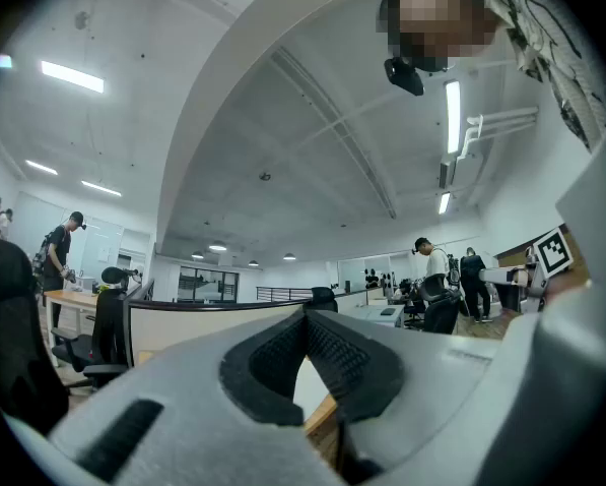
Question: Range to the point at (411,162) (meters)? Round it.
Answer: 2.6 m

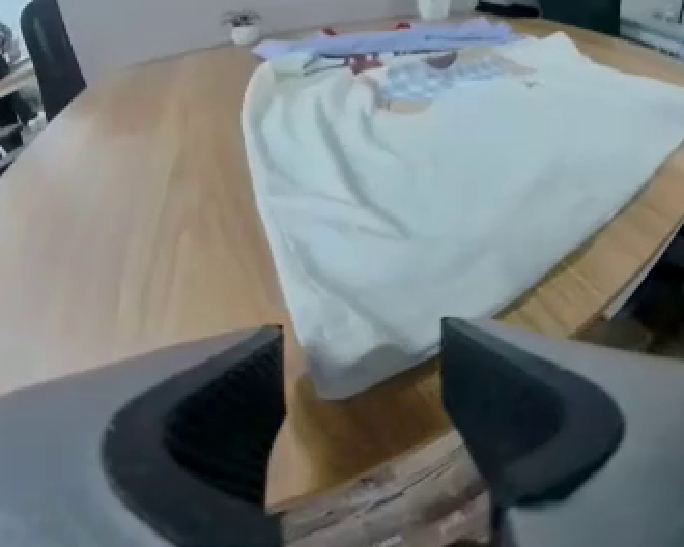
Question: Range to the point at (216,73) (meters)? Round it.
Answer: 0.4 m

